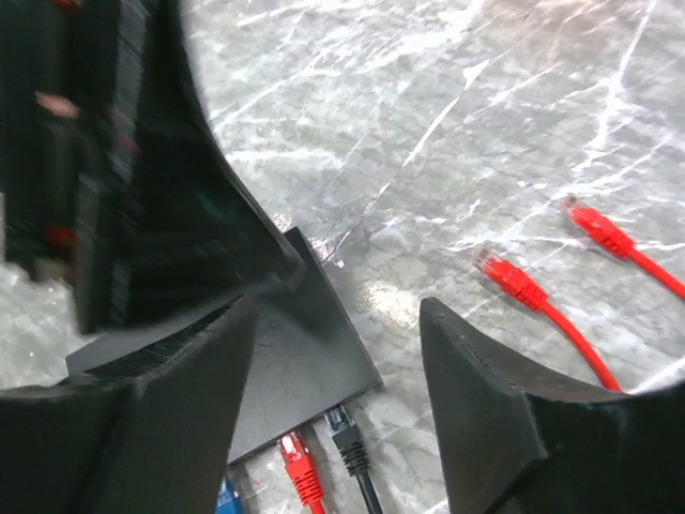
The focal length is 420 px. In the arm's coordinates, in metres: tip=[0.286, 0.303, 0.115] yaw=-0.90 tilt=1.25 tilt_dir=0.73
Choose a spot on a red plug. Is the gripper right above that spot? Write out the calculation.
Red plug: pixel (301, 468)
Going straight down, the gripper lands at: (377, 349)
Error right in the image ≈ -0.037 m
Error up in the image ≈ -0.061 m
Image right, in the arm's axes = (cos(yaw), sin(yaw)) = (cos(-0.90), sin(-0.90)) = (0.622, -0.783)
Image up, in the arm's axes = (-sin(yaw), cos(yaw)) = (0.783, 0.622)
Move = error right × image right + error up × image up = -0.037 × (0.622, -0.783) + (-0.061) × (0.783, 0.622) = (-0.071, -0.009) m
Goal = tip + move = (0.286, 0.303) + (-0.071, -0.009) = (0.215, 0.294) m
Length of the move = √((-0.071)² + (-0.009)²) = 0.072 m
Lined up (within 0.02 m)? 0.072 ≥ 0.02, so no
